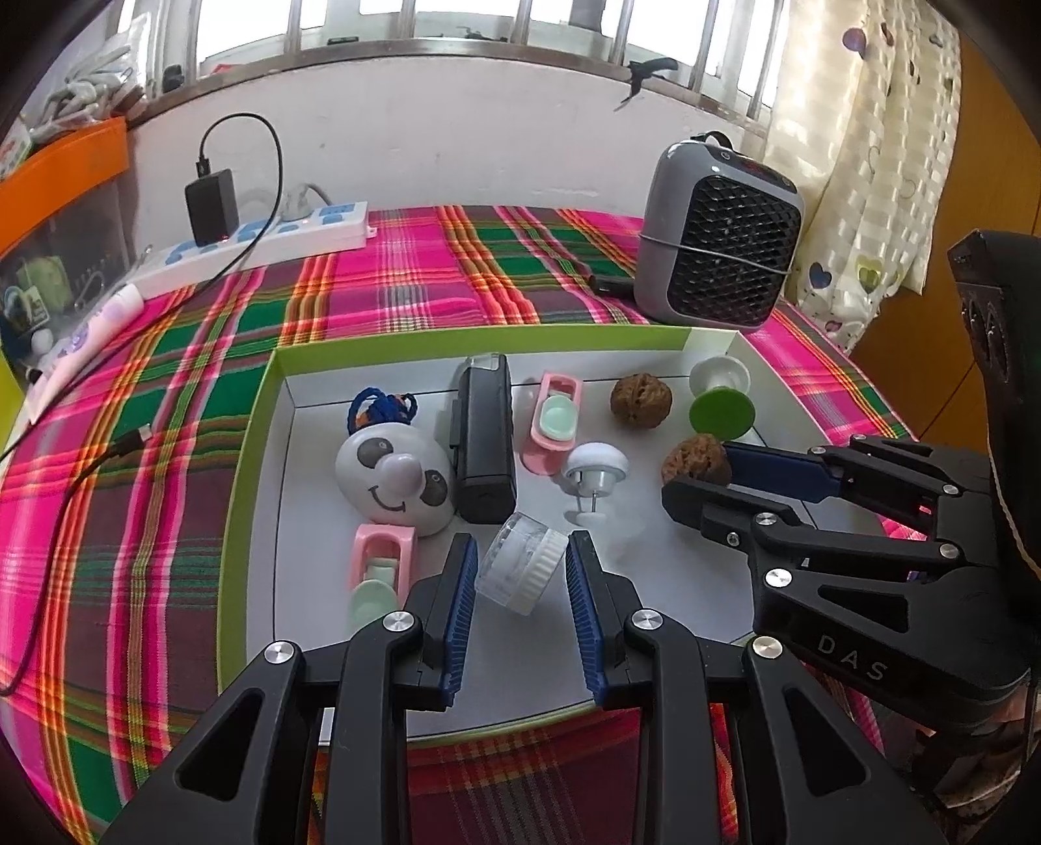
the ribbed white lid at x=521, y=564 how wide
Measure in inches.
0.7in
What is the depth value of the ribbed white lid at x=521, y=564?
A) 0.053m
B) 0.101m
B) 0.101m
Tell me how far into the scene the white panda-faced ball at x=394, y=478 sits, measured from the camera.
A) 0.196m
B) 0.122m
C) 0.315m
B) 0.122m
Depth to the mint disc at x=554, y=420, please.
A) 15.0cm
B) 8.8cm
A) 15.0cm
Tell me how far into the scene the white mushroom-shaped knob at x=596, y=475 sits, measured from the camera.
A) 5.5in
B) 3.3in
A) 5.5in
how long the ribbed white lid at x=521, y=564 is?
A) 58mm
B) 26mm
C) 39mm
B) 26mm
